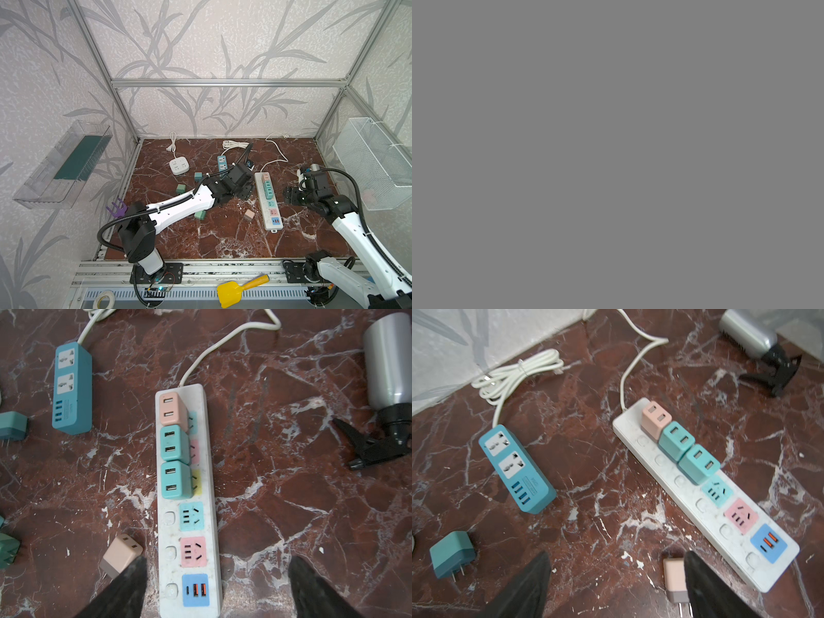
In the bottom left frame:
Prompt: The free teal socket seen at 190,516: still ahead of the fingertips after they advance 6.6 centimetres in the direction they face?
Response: yes

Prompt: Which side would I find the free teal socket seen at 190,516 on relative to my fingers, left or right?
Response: The lateral correction needed for the free teal socket seen at 190,516 is to the left.

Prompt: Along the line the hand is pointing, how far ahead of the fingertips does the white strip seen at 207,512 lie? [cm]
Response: The approach depth from the fingertips to the white strip seen at 207,512 is about 12.0 centimetres.

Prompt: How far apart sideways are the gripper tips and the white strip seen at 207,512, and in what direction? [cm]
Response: The side offset from the fingertips to the white strip seen at 207,512 works out to 0.8 centimetres left.

